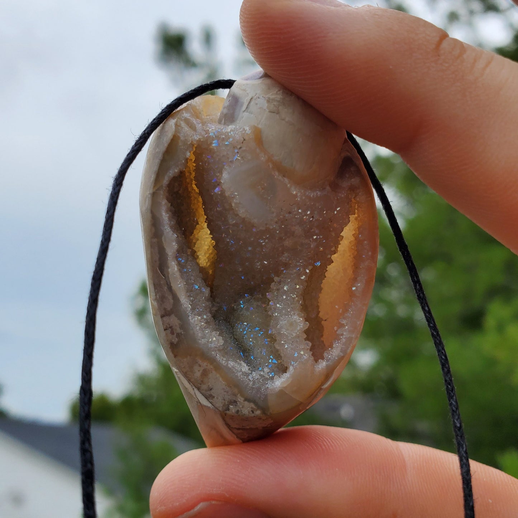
the druzy geode pendant at pixel x=257, y=255 max extent (m)	0.042
the druzy geode pendant at pixel x=257, y=255 aperture needed (m)	0.027
